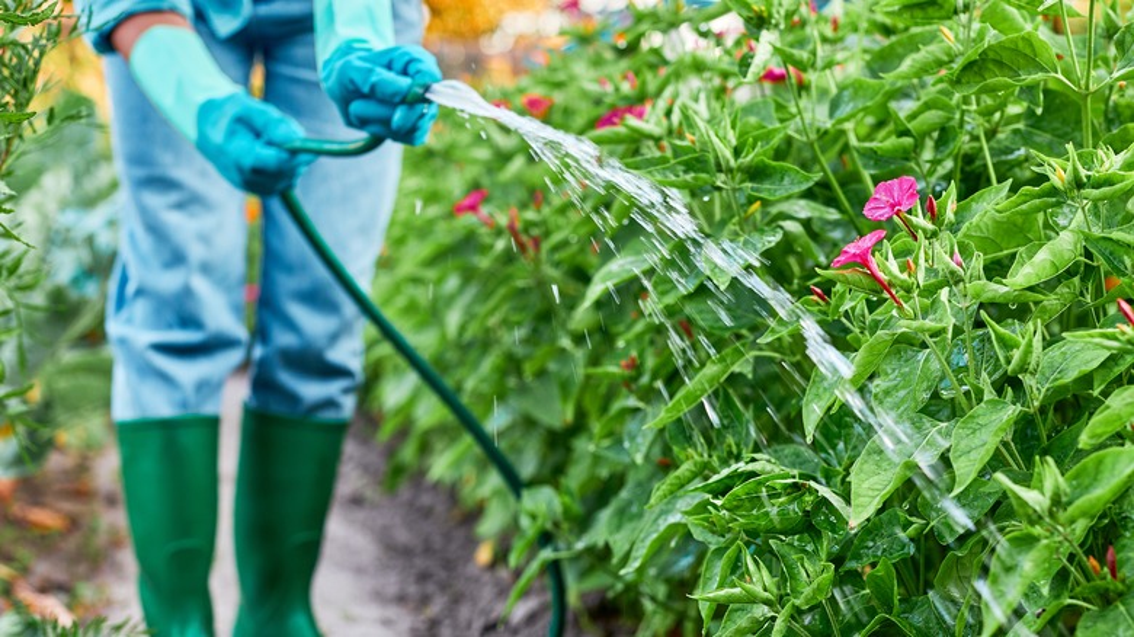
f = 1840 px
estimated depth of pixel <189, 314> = 6 feet
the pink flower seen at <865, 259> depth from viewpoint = 4 feet
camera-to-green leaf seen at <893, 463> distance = 4 feet
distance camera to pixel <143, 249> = 6 feet
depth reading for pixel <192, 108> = 6 feet
